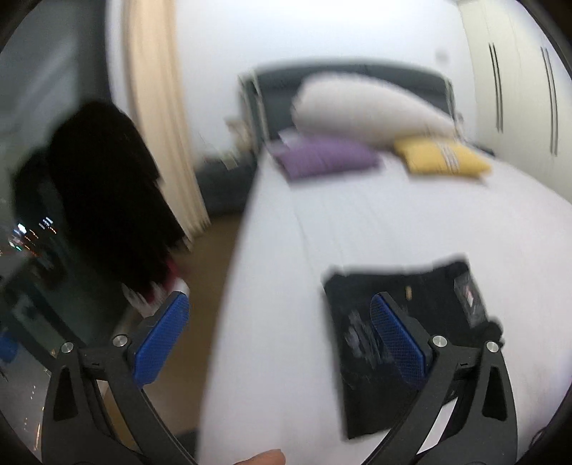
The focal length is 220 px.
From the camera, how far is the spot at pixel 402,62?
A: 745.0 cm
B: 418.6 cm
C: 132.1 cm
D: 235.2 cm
C
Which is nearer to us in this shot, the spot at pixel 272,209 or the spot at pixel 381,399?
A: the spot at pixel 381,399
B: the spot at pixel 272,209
A
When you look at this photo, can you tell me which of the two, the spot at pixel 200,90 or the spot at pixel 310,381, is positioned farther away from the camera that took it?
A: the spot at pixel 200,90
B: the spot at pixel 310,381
A
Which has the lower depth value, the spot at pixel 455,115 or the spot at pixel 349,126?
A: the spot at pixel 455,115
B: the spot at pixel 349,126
B
